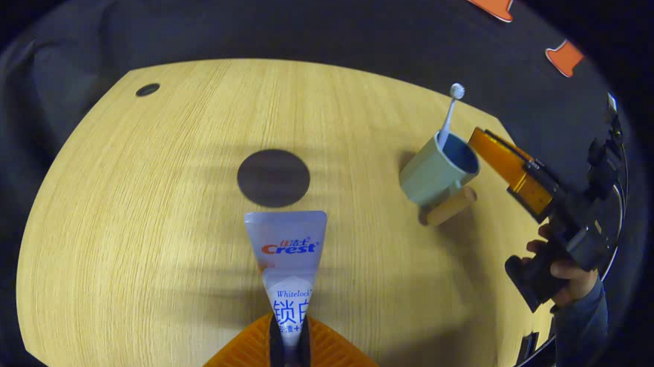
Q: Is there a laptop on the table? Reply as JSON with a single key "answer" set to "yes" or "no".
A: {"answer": "no"}
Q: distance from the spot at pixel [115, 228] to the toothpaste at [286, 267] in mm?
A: Around 214 millimetres.
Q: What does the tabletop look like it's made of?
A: It looks like it's made of light-coloured wood or a wood-effect board.
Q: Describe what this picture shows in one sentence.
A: A gripper holds a tube of Crest over a wood-grain table, while a person on the right holds another gripper beside a cup with a toothbrush in it.
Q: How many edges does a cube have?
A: 12 edges
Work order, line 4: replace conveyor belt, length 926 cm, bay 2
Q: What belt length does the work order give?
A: The work order gives a belt length of 926 cm.
